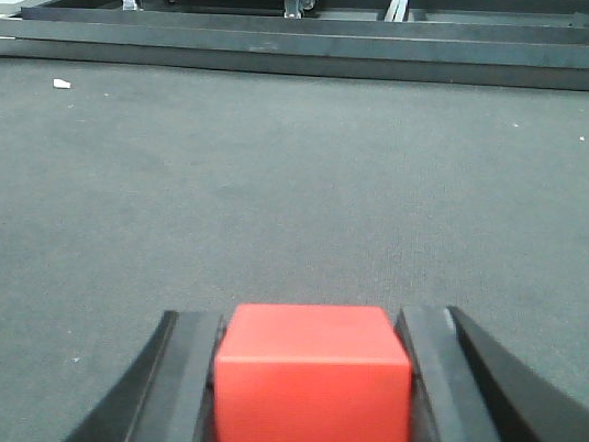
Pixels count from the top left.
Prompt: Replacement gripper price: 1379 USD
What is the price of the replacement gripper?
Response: 1379 USD

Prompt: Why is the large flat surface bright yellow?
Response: The surface isn't bright yellow; it is dark grey.

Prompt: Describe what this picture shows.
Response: A red block sits between two dark gripper fingers above a dark grey surface, with a dark metal-looking rail running across the far edge.

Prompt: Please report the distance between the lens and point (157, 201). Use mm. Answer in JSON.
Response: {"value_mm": 672}

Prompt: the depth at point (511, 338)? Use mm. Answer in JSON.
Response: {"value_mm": 469}

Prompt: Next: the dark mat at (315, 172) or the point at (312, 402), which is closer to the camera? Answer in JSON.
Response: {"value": "point at (312, 402)"}

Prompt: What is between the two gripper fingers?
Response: A red block

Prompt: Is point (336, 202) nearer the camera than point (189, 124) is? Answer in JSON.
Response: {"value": true}

